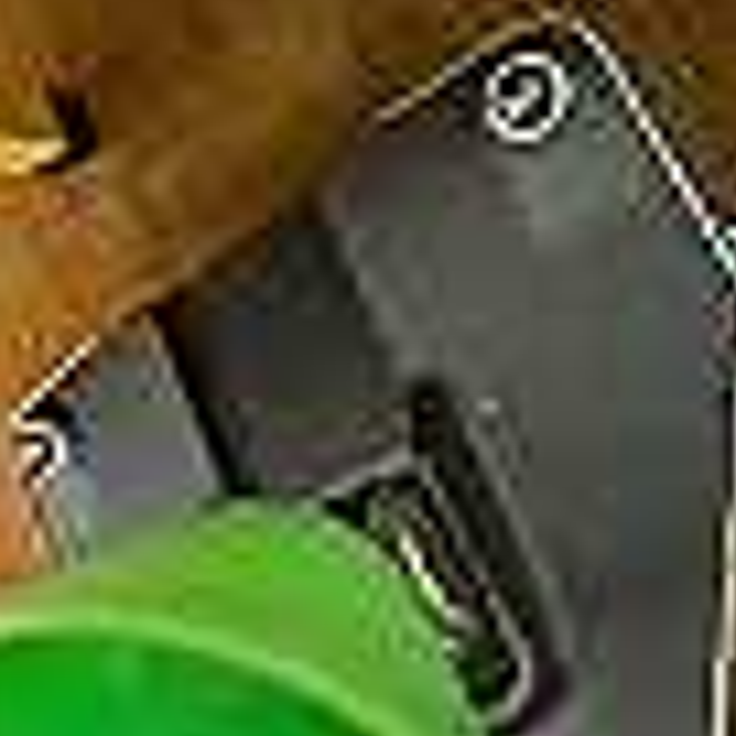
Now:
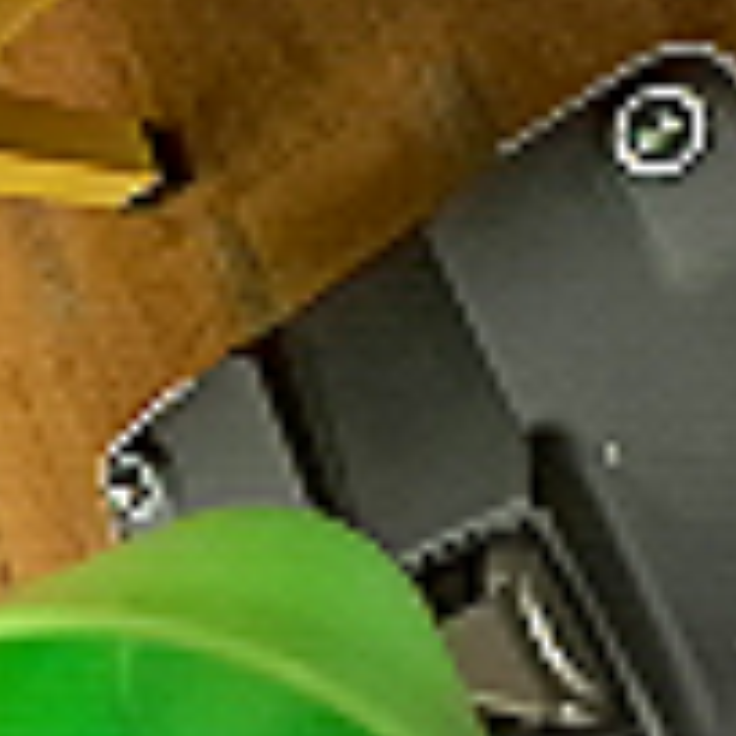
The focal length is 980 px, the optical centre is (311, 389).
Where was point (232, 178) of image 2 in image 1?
[136, 145]
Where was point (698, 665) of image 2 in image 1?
[562, 596]
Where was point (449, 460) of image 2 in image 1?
[338, 413]
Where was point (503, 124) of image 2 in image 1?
[389, 91]
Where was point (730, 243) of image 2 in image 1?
[588, 204]
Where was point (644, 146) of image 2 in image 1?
[512, 112]
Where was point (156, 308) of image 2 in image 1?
[66, 275]
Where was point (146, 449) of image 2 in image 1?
[49, 407]
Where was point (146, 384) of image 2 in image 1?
[55, 349]
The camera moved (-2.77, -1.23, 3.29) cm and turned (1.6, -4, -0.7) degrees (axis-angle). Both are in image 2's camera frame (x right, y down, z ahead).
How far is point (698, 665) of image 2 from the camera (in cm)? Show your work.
In image 1: (562, 596)
Lens distortion: small
Without the rotation = (562, 596) rotated by (-1.6, 4, 0.7) degrees = (635, 633)
Shift in x = 635 − 698 = -63 px
Pixels from centre = 635 − 311 = 324 px
Depth = (focal length × move right − pixels from centre × move ahead) / shift = (980 × (-2.77) − 324 × 3.29) / (-63) = (-2714.6 − 1065.96) / (-63) = -3780.56 / (-63) = 60.0 cm
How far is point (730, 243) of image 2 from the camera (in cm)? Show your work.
In image 1: (588, 204)
Lens distortion: small
Without the rotation = (588, 204) rotated by (-1.6, 4, 0.7) degrees = (664, 232)
Shift in x = 664 − 730 = -66 px
Pixels from centre = 664 − 311 = 353 px
Depth = (focal length × move right − pixels from centre × move ahead) / shift = (980 × (-2.77) − 353 × 3.29) / (-66) = (-2714.6 − 1161.37) / (-66) = -3875.97 / (-66) = 58.7 cm
